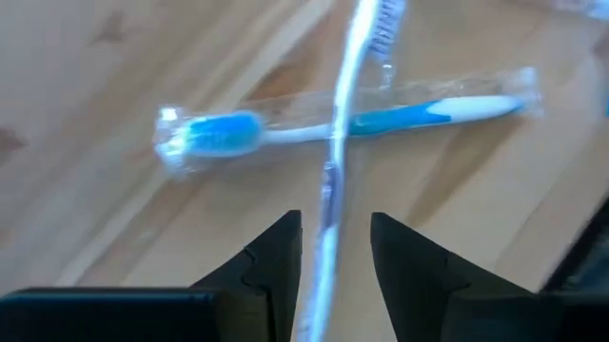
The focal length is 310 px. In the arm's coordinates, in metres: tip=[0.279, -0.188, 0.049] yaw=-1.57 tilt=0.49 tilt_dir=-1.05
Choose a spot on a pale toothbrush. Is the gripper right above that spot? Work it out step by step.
Pale toothbrush: pixel (332, 162)
Going straight down, the gripper lands at: (294, 206)
Gap right in the picture ≈ 0.018 m
Gap up in the picture ≈ 0.020 m
Picture right, in the arm's axes = (cos(yaw), sin(yaw)) = (cos(-1.57), sin(-1.57)) = (0.001, -1.000)
Picture up, in the arm's axes = (-sin(yaw), cos(yaw)) = (1.000, 0.001)
Move = gap right × picture right + gap up × picture up = 0.018 × (0.001, -1.000) + 0.020 × (1.000, 0.001) = (0.020, -0.018) m
New position = tip + move = (0.279, -0.188) + (0.020, -0.018) = (0.299, -0.206) m
Distance to move = √(0.020² + (-0.018)²) = 0.027 m
Lined up (within 0.02 m)? 0.027 ≥ 0.02, so no
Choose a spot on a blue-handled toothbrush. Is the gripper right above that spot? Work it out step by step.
Blue-handled toothbrush: pixel (382, 121)
Going straight down, the gripper lands at: (294, 206)
Gap right in the picture ≈ 0.040 m
Gap up in the picture ≈ 0.040 m
Picture right, in the arm's axes = (cos(yaw), sin(yaw)) = (cos(-1.57), sin(-1.57)) = (0.001, -1.000)
Picture up, in the arm's axes = (-sin(yaw), cos(yaw)) = (1.000, 0.001)
Move = gap right × picture right + gap up × picture up = 0.040 × (0.001, -1.000) + 0.040 × (1.000, 0.001) = (0.040, -0.040) m
New position = tip + move = (0.279, -0.188) + (0.040, -0.040) = (0.319, -0.228) m
Distance to move = √(0.040² + (-0.040)²) = 0.057 m
Lined up (within 0.02 m)? 0.057 ≥ 0.02, so no
